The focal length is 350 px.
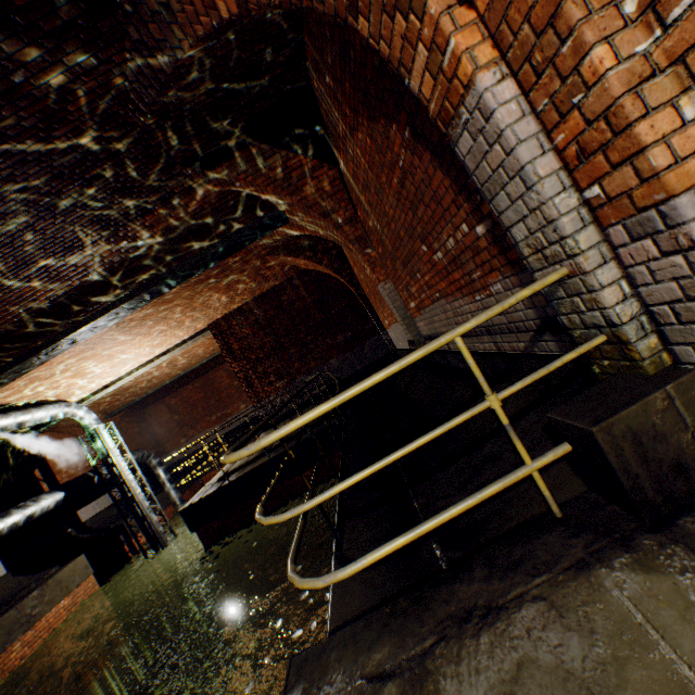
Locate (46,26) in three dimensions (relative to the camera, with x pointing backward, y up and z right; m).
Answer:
(-2.46, 2.27, -2.13)

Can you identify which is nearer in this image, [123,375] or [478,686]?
[478,686]

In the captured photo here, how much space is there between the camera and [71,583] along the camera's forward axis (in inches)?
406

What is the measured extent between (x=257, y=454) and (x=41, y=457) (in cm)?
1054

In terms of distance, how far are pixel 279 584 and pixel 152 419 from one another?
16.1 metres

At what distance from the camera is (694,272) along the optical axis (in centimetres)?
122

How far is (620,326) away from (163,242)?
249 inches

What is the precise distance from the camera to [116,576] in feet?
38.7

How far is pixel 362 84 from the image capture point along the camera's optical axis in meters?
3.15

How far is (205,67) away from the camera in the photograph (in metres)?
3.50

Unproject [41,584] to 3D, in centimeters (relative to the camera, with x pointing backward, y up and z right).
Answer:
(-978, -668, -860)

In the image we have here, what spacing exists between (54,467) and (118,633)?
7.18 m

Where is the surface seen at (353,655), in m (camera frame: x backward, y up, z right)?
(-1.58, -1.40, 0.03)

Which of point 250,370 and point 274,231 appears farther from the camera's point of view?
point 250,370

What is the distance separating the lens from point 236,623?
12445 mm

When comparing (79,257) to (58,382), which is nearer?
(79,257)

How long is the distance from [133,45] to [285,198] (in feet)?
9.93

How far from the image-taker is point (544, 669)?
121cm

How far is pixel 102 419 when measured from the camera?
54.0 ft

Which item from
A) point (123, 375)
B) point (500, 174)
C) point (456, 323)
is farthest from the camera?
point (123, 375)

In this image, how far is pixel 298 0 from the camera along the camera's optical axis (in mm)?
2195

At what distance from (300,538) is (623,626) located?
1.72 meters

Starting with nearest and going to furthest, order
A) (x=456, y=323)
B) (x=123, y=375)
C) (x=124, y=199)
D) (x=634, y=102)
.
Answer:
(x=634, y=102) → (x=456, y=323) → (x=124, y=199) → (x=123, y=375)
